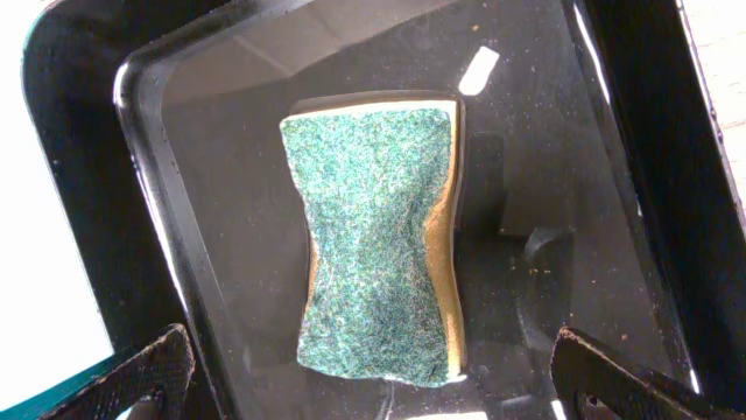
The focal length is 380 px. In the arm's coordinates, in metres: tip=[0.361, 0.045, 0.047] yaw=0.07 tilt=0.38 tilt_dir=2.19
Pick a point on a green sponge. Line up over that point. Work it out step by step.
Green sponge: pixel (373, 235)
Spot straight below the gripper: (386, 308)
Error right in the picture ≈ -0.004 m
Error up in the picture ≈ 0.023 m
Picture right, in the arm's axes = (cos(yaw), sin(yaw)) = (cos(0.07), sin(0.07)) = (0.998, 0.070)
Picture up, in the arm's axes = (-sin(yaw), cos(yaw)) = (-0.070, 0.998)
Move = error right * picture right + error up * picture up = -0.004 * (0.998, 0.070) + 0.023 * (-0.070, 0.998) = (-0.006, 0.023) m
New position = tip + move = (0.361, 0.045) + (-0.006, 0.023) = (0.355, 0.068) m
Distance to move = sqrt((-0.006)^2 + 0.023^2) = 0.024 m
Lined up before moving (within 0.02 m)? 0.024 >= 0.02, so no
